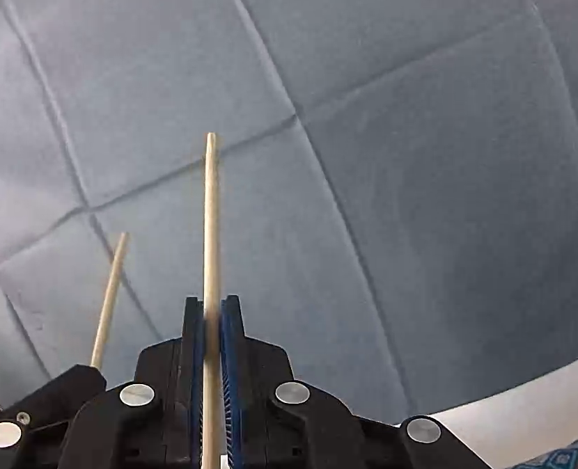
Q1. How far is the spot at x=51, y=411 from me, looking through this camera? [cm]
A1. 13.6 cm

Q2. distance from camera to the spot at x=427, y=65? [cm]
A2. 28.7 cm

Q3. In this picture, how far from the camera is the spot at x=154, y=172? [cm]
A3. 34.8 cm

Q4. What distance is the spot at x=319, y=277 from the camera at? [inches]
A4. 13.9 in

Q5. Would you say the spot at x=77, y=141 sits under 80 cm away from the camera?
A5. yes

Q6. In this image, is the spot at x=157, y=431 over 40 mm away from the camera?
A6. yes

